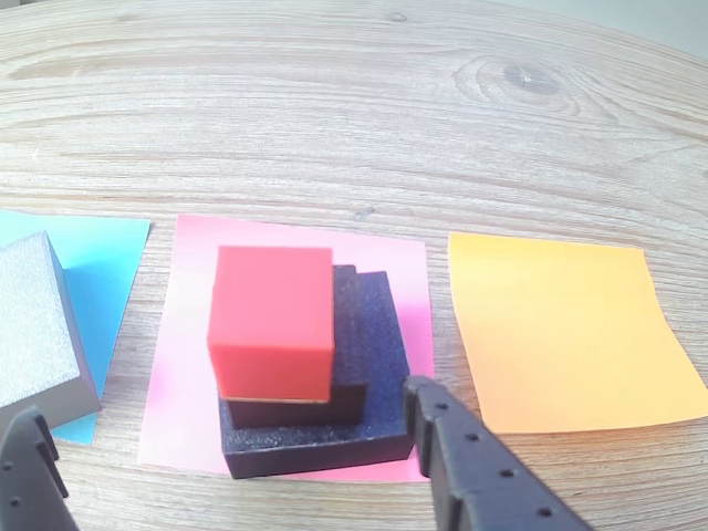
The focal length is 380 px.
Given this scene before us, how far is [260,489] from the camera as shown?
0.20 metres

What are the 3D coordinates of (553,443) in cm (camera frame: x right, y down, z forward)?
(11.5, 9.9, 22.0)

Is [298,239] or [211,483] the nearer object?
[211,483]

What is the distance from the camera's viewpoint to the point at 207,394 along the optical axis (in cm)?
21.8

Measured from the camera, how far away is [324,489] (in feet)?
0.66

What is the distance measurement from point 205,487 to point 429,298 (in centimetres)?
16.9

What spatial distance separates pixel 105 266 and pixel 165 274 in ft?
0.13

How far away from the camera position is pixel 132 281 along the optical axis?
247 millimetres

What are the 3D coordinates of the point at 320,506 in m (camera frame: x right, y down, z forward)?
(-0.016, 0.121, 0.198)

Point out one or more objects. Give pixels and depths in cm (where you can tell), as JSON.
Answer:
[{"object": "blue paper", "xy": [106, 277], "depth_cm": 24.7}, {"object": "pink paper", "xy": [176, 386]}, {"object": "red cube", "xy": [272, 321]}, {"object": "grey block", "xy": [33, 333]}, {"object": "small dark block", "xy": [298, 403]}]

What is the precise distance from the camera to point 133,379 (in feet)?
0.72

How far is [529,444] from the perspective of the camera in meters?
0.22

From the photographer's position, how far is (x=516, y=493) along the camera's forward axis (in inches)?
3.17

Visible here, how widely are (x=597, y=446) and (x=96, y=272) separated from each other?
1.059 ft

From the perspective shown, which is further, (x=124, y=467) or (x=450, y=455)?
(x=124, y=467)

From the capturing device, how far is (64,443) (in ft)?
0.66

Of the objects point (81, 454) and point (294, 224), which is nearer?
point (81, 454)

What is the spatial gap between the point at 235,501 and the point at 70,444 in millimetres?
93
